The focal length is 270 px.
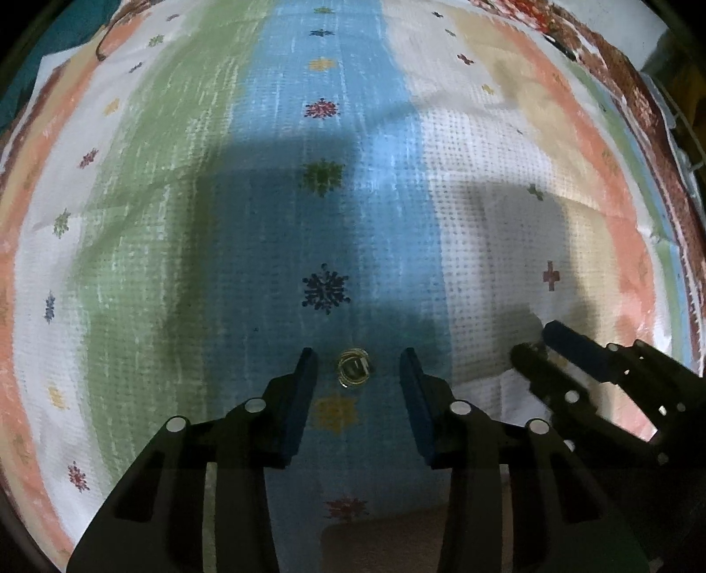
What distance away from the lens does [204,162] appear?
0.407 feet

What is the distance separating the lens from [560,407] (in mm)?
89

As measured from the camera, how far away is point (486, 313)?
5.24 inches

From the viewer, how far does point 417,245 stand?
13.3cm

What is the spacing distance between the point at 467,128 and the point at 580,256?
12.5cm

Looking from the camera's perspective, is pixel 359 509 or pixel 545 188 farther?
pixel 545 188

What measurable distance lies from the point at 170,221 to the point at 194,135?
6.1 centimetres

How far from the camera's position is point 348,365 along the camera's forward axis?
0.121m

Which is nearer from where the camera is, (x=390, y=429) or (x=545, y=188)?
(x=390, y=429)

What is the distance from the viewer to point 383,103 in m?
0.146

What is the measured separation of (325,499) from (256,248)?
0.431 ft

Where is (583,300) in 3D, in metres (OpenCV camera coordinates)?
(0.164, 0.007, 0.147)

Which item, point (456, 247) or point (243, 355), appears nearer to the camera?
point (243, 355)

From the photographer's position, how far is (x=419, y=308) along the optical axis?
129 millimetres

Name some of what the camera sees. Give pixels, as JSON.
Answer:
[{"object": "brown box", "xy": [396, 541]}, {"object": "small gold ring", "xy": [353, 366]}]

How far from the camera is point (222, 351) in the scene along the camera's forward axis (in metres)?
0.111

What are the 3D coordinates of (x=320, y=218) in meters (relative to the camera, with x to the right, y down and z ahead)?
(-0.018, -0.035, 0.129)

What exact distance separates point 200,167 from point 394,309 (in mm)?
132
